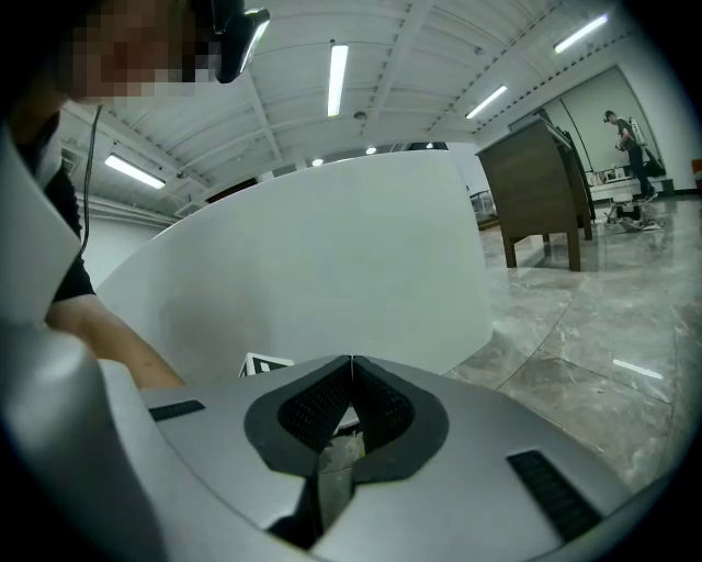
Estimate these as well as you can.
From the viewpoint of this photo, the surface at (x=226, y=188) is 293 centimeters away.
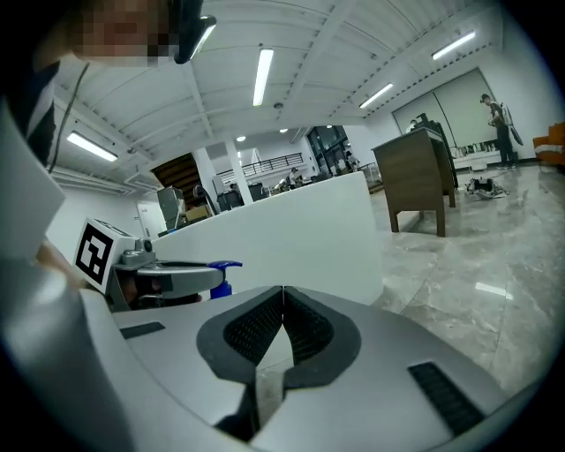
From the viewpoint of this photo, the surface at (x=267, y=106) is 265 centimeters away.
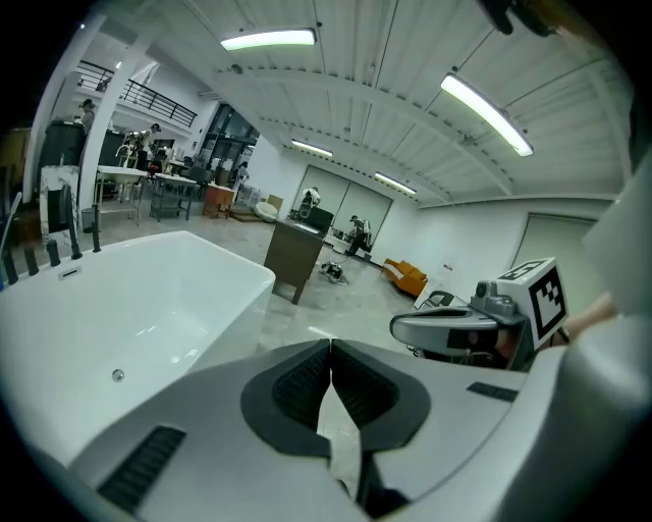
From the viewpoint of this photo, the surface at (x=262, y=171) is 442 centimeters away.
